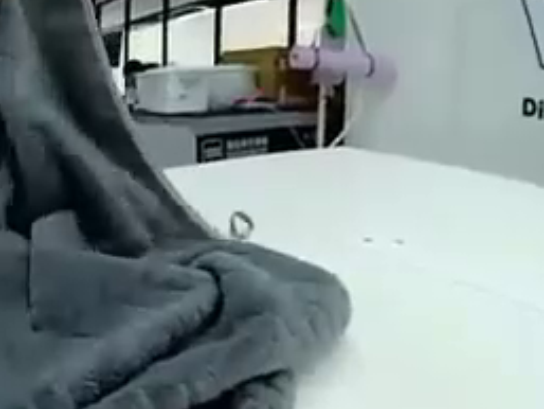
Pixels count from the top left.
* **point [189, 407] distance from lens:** 0.18 m
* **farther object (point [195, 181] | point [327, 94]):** point [327, 94]
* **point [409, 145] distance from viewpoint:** 2.68 m
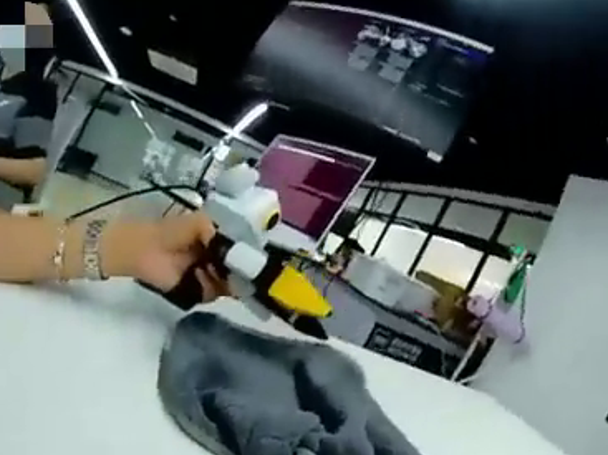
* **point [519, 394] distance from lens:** 2.02 m
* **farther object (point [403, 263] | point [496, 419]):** point [403, 263]
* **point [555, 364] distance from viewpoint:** 1.92 m
